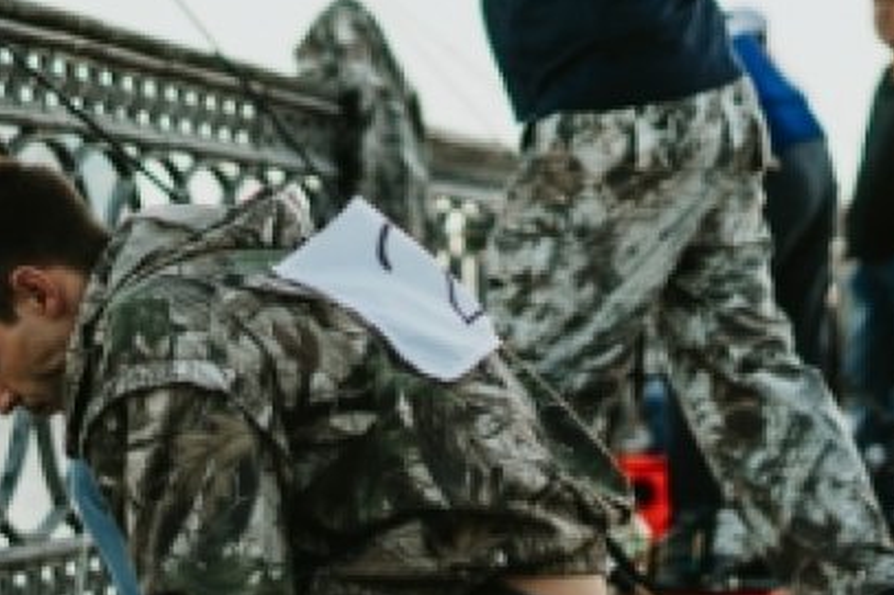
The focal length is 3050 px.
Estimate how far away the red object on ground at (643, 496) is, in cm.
910.2
